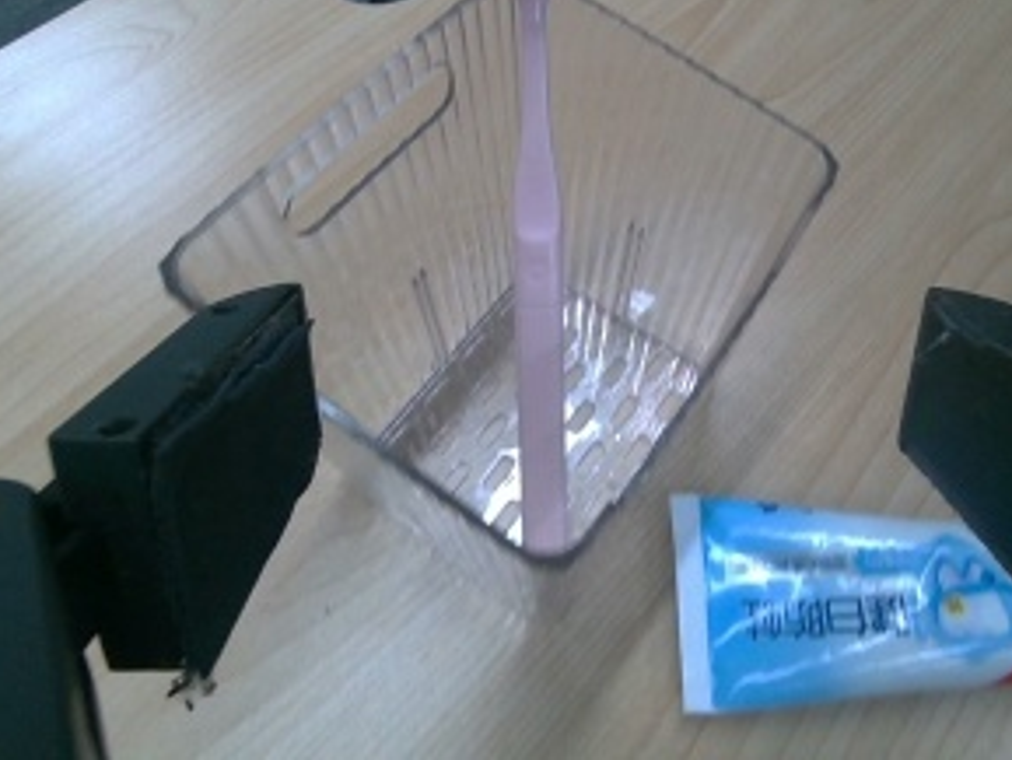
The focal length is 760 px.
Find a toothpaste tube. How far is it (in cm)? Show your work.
Position in the image: (838, 607)
Edge pixels: (878, 515), (889, 693)
Apparent span = √((889 - 878)² + (693 - 515)²) = 178 px
Real span ≈ 4.6 cm
Distance from the camera = focal length × real span / apparent span = 760 × 4.6 / 178 = 19.6 cm
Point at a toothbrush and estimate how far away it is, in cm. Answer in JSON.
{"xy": [541, 211], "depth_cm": 18.1}
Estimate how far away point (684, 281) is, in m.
0.23
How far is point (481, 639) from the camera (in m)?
0.21
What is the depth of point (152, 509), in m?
0.07
